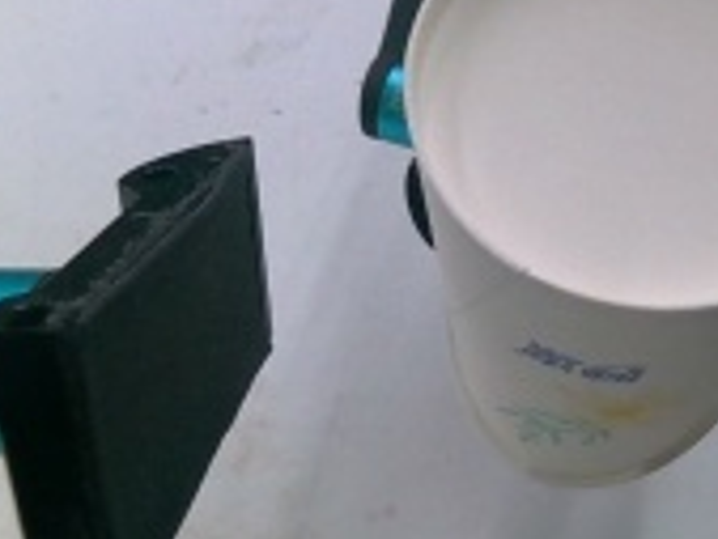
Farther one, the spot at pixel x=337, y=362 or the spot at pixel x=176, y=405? The spot at pixel x=337, y=362.
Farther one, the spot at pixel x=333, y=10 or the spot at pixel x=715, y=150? The spot at pixel x=333, y=10.
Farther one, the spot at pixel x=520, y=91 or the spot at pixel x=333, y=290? The spot at pixel x=333, y=290.
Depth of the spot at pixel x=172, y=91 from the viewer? 0.360m.
